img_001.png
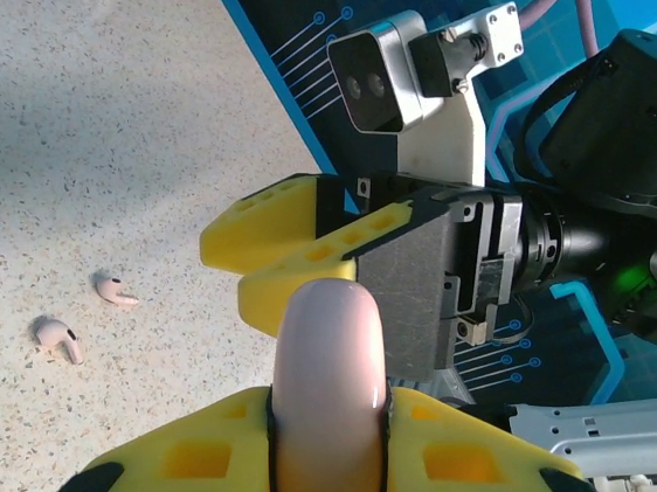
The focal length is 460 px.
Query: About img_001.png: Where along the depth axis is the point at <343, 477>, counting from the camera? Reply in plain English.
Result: Relative to the camera, the point at <343, 477> sits at a depth of 73 millimeters.
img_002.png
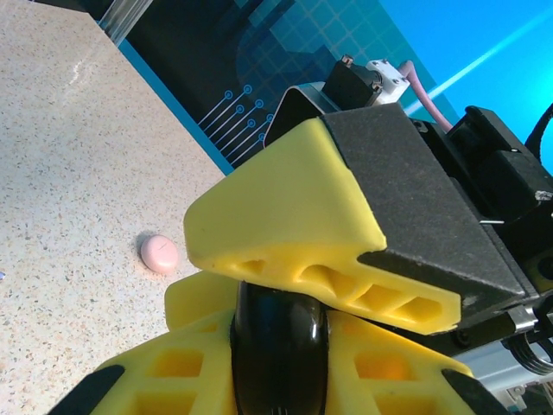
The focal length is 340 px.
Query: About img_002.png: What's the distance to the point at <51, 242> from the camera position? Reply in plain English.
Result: The point at <51, 242> appears at a camera distance of 333 millimeters.
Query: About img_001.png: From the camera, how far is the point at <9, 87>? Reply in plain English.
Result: Judging by eye, the point at <9, 87> is 317 millimeters from the camera.
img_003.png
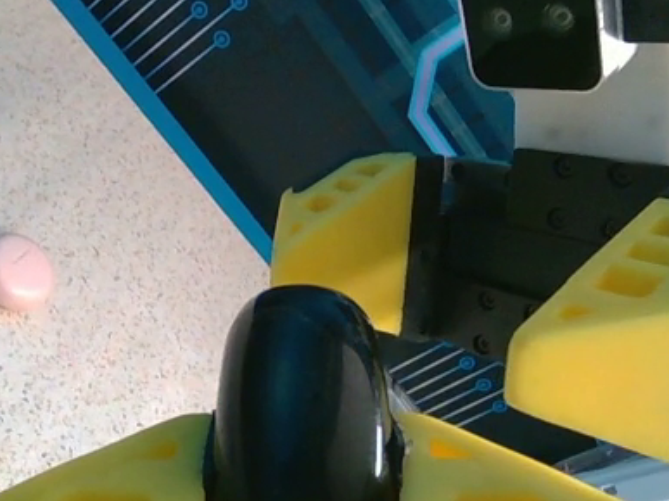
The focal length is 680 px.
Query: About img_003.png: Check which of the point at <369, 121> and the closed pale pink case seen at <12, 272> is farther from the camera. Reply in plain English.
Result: Between the closed pale pink case seen at <12, 272> and the point at <369, 121>, the one that lies farther from the camera is the point at <369, 121>.
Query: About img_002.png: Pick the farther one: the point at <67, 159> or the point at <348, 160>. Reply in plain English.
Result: Between the point at <67, 159> and the point at <348, 160>, the greater distance from the camera belongs to the point at <67, 159>.
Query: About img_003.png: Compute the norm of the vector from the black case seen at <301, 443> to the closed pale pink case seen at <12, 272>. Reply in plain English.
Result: The black case seen at <301, 443> and the closed pale pink case seen at <12, 272> sit about 368 millimeters from each other.
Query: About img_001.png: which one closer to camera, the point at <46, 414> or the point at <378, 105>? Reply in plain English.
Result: Weighing the point at <46, 414> against the point at <378, 105> for camera distance, the nearer is the point at <378, 105>.
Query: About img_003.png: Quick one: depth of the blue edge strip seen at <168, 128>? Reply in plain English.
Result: From the lens, the blue edge strip seen at <168, 128> is about 695 millimeters away.
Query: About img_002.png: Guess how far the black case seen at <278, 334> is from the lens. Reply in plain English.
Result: The distance between the lens and the black case seen at <278, 334> is 69 millimeters.
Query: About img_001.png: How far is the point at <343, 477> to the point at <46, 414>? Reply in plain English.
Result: The point at <343, 477> and the point at <46, 414> sit about 251 millimeters from each other.
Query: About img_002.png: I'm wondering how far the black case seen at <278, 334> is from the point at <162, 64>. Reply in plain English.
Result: The point at <162, 64> and the black case seen at <278, 334> are 751 millimeters apart.
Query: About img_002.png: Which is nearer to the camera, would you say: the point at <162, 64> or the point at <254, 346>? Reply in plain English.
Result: When the point at <162, 64> and the point at <254, 346> are compared by distance to the camera, the closer is the point at <254, 346>.
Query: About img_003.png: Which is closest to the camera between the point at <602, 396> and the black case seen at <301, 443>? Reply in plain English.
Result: Measured from the camera, the closer of the point at <602, 396> and the black case seen at <301, 443> is the black case seen at <301, 443>.
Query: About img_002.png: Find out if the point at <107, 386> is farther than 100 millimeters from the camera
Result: no
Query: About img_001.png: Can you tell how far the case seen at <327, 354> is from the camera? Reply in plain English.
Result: The case seen at <327, 354> appears at a camera distance of 76 millimeters.
